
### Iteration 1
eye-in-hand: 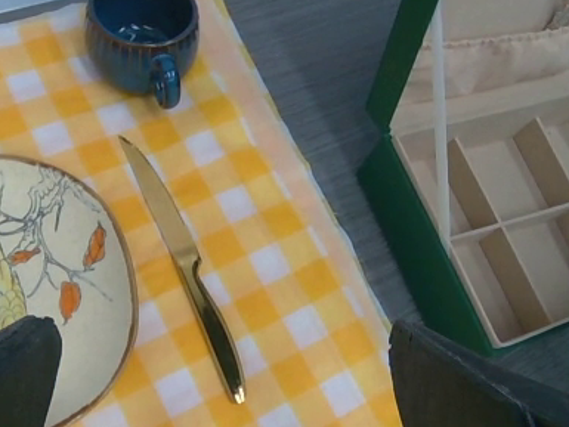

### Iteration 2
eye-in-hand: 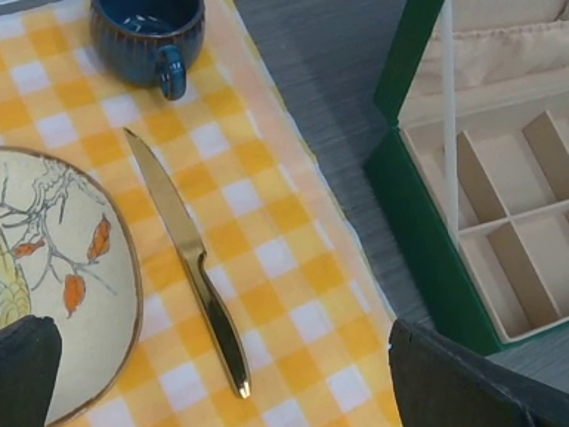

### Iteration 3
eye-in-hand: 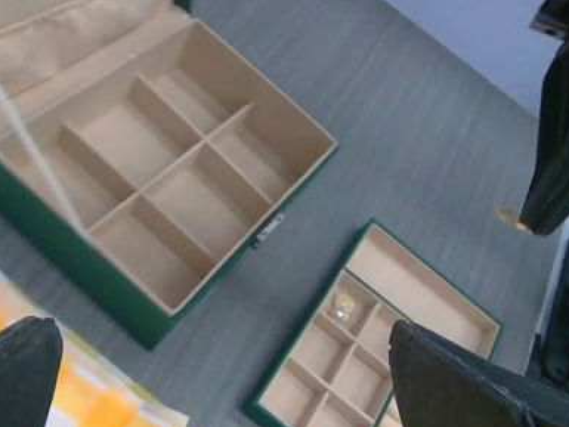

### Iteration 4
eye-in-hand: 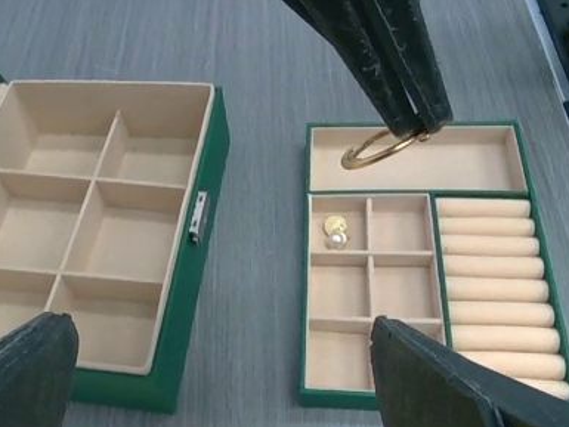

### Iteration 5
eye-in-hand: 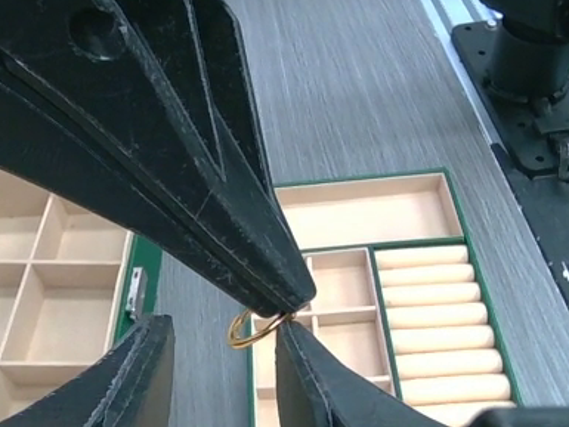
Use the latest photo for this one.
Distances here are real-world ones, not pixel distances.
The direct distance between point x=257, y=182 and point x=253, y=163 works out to 7 mm.
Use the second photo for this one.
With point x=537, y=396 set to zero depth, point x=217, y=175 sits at 342 mm.
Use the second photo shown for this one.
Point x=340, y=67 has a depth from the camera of 513 mm.
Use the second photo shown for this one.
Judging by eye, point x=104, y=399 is 348 mm from the camera.
